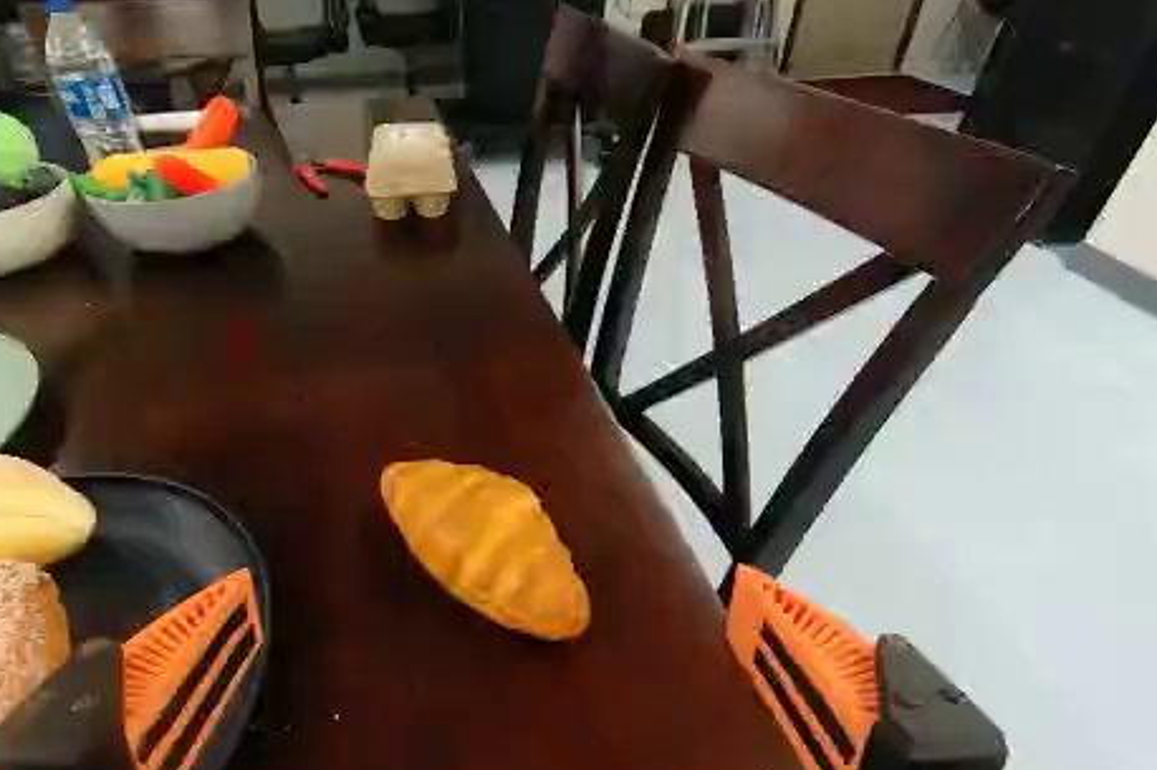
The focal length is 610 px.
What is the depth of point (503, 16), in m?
2.704
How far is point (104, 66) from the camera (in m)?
0.615
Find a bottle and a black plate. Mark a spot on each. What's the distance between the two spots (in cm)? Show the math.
Bottle: at (84, 77), depth ≈ 59.9 cm
Black plate: at (162, 541), depth ≈ 33.1 cm
Offset across the image ≈ 48.9 cm
Depth offset = 59.9 − 33.1 = 26.8 cm
Total distance = √(offset across the image² + depth offset²) = √(48.9² + 26.8²) = 55.8 cm
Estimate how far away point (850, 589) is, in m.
1.154
